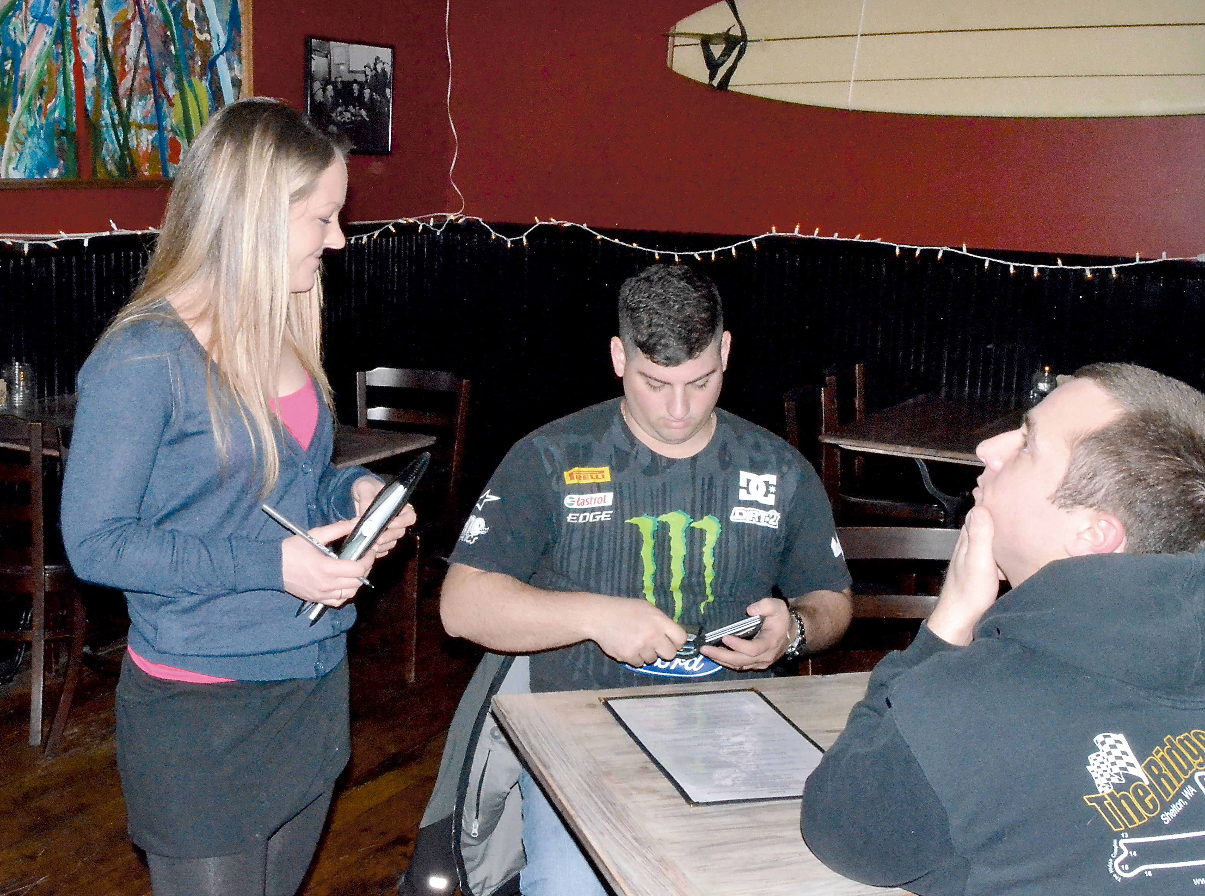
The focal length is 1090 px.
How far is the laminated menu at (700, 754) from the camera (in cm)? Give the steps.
Edges: (605, 701), (821, 755)
Physical size ≈ 32.3 cm
Size in pixels = sqrt((821 - 605)^2 + (755 - 701)^2) = 223 px
Depth = focal length * physical size / size in pixels = 1090 * 32.3 / 223 = 157.9 cm
